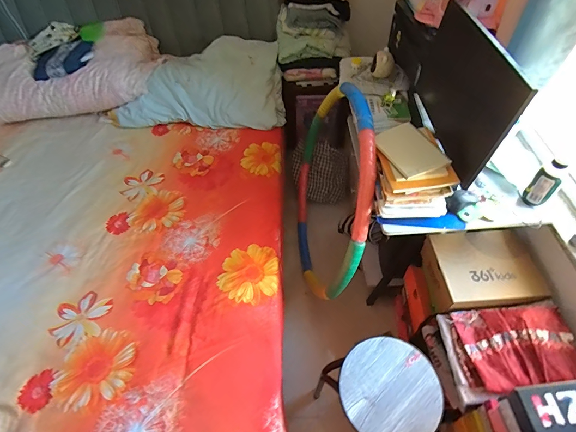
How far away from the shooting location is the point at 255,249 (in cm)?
122.5

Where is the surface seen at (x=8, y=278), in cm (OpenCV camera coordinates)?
(-98.8, 21.9, 119.8)

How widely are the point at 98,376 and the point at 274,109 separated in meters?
1.343

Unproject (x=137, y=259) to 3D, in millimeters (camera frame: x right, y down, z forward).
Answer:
(-549, 159, 1221)

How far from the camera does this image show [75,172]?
60.86 inches

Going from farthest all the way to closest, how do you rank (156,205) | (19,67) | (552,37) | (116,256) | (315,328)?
(19,67) > (315,328) > (156,205) > (116,256) > (552,37)

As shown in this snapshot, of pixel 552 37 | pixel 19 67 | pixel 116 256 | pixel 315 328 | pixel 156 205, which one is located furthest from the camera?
pixel 19 67

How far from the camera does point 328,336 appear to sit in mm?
1599

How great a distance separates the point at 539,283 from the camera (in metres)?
0.993

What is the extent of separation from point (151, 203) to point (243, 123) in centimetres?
61.3

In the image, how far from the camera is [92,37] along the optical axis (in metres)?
1.937

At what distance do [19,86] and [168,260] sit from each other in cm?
127.8

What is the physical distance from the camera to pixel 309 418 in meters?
1.284

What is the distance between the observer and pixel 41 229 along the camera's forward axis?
52.80 inches

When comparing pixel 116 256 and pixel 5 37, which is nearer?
pixel 116 256

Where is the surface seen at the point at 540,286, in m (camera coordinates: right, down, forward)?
(0.773, 0.217, 0.983)

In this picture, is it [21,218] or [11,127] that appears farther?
[11,127]

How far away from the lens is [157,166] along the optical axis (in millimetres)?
1551

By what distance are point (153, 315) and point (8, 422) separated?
1.356ft

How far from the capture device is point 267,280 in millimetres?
1148

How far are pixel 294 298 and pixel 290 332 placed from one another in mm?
162

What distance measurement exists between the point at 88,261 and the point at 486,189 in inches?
54.87

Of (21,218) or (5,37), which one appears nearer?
(21,218)
